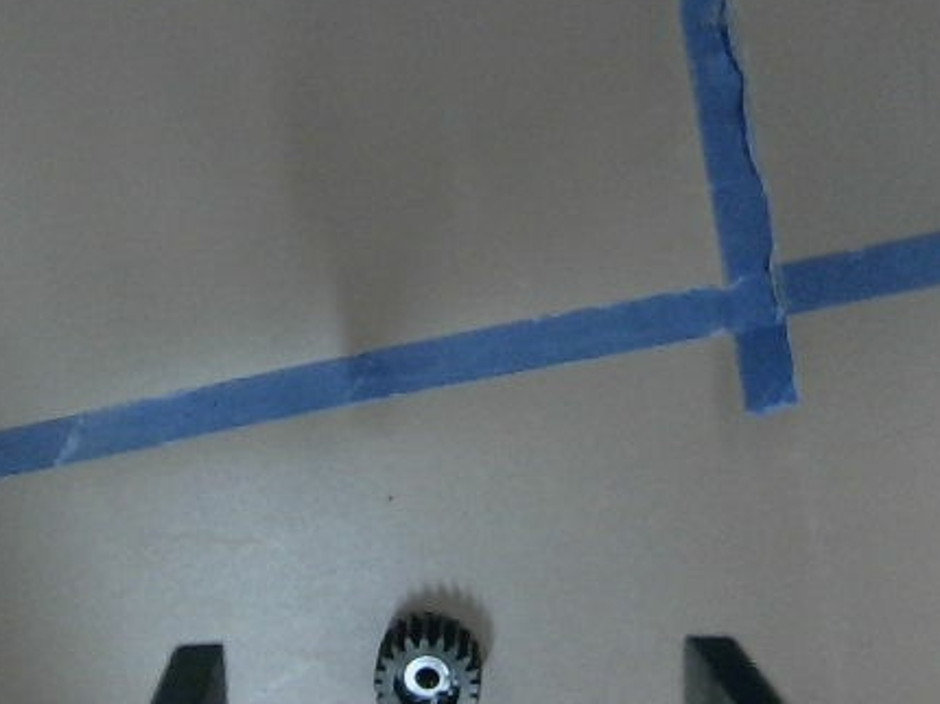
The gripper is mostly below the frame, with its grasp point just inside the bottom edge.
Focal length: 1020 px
Prompt: How far does the arm still need to advance before the fingertips are even with the small dark toothed bearing gear? Round it. Don't use digits.
Response: Five centimetres.

Prompt: Is the small dark toothed bearing gear within 3 centimetres of the gripper's line of approach?
Response: Yes.

